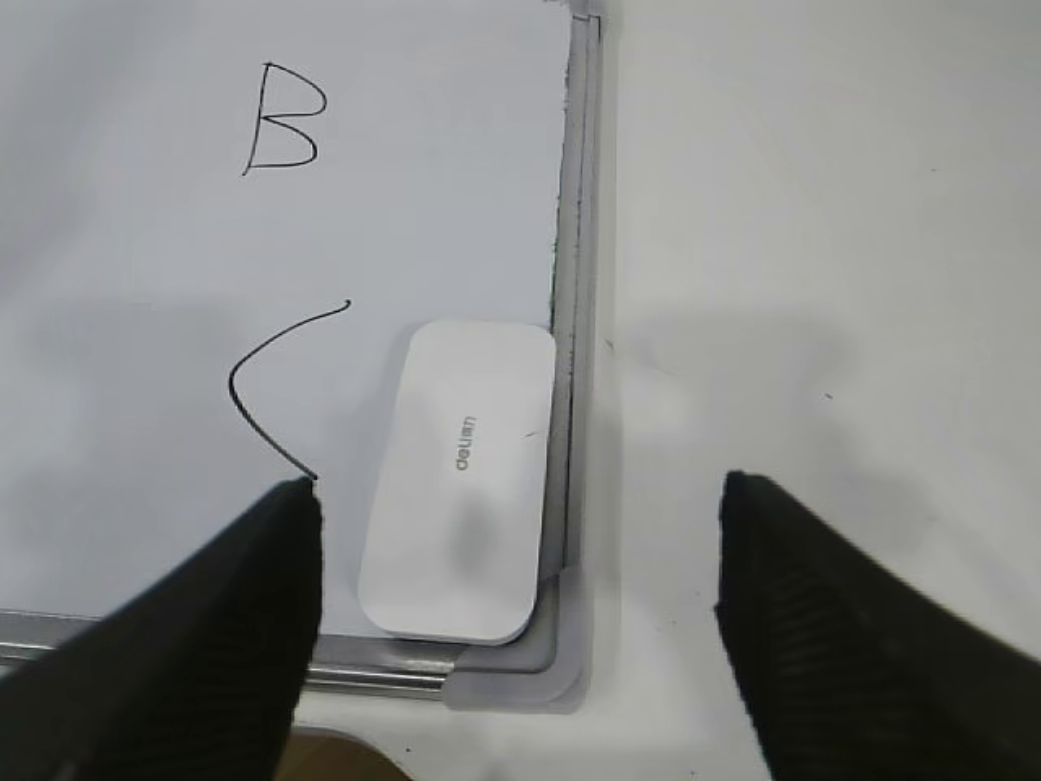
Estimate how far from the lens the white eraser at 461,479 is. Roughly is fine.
Somewhere near 28 centimeters.
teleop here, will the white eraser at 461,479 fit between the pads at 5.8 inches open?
yes
